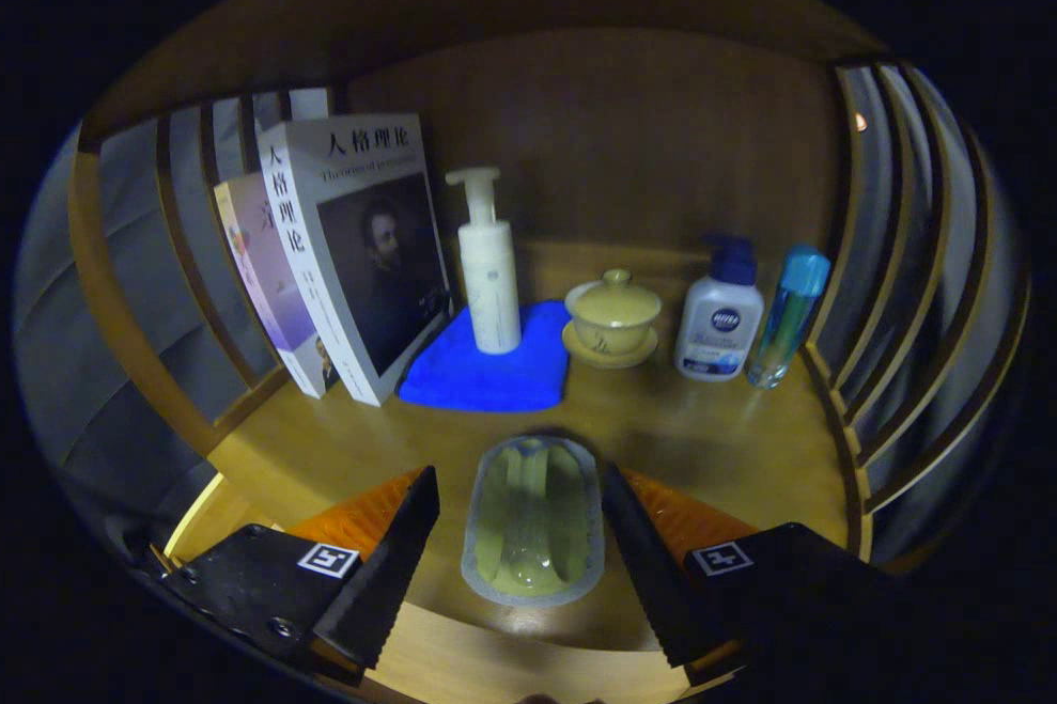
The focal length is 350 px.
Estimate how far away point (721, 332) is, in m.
0.241
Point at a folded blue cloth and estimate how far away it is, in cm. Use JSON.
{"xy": [486, 371], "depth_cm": 28.7}
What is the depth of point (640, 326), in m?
0.270
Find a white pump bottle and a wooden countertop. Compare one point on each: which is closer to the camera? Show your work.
White pump bottle: at (488, 269), depth ≈ 27.2 cm
Wooden countertop: at (711, 440), depth ≈ 22.3 cm
Comparison: 22.3 < 27.2
Answer: wooden countertop
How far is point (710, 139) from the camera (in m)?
0.226
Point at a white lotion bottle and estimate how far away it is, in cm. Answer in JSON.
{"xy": [719, 317], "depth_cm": 23.4}
